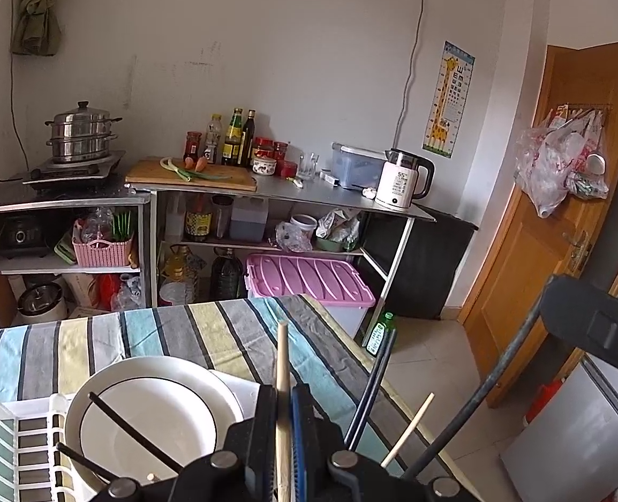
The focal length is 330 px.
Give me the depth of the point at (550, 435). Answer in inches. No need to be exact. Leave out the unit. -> 33
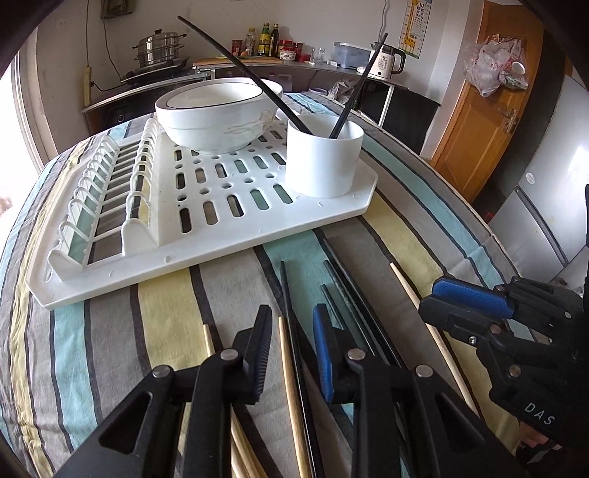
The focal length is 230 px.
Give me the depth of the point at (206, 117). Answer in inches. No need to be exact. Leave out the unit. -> 7
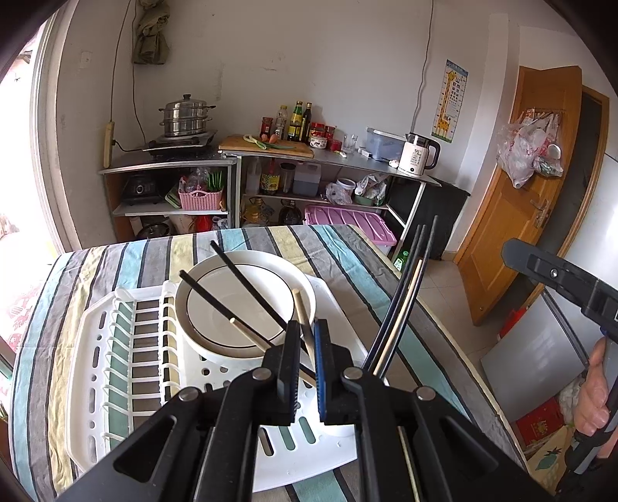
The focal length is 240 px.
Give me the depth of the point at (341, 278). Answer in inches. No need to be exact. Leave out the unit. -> 16
